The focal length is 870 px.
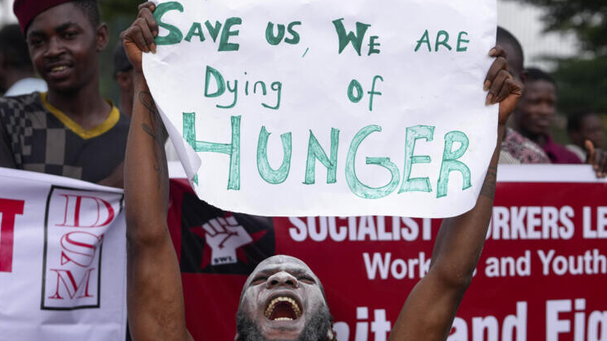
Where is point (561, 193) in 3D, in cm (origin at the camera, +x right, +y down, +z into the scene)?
(116, 10, 393)

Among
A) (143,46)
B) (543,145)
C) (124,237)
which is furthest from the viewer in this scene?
(543,145)

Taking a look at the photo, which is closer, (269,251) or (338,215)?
(338,215)

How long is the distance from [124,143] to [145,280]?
920mm

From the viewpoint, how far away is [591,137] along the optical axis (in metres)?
7.12

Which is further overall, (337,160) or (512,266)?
(512,266)

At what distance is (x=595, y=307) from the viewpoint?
152 inches

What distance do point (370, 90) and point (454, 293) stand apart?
0.75 m

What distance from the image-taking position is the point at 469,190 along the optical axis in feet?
9.44

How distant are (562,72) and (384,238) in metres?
5.67

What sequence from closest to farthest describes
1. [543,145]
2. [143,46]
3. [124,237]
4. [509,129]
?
[143,46]
[124,237]
[509,129]
[543,145]

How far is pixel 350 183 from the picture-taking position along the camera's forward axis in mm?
2869

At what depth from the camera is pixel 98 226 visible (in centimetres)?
347

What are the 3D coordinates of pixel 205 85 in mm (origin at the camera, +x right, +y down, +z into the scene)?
(-324, -279, 2869)

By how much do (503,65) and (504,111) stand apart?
6.2 inches

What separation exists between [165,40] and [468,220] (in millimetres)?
1182

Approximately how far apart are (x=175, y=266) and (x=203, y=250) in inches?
28.4

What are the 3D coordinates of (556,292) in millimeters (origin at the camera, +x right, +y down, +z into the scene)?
(1109, 533, 3843)

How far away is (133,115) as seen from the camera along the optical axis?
284 cm

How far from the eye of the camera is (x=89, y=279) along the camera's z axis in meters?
3.46

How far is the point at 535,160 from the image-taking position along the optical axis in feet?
14.0

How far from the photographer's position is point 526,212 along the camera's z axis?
3.89m

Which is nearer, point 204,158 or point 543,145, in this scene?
point 204,158
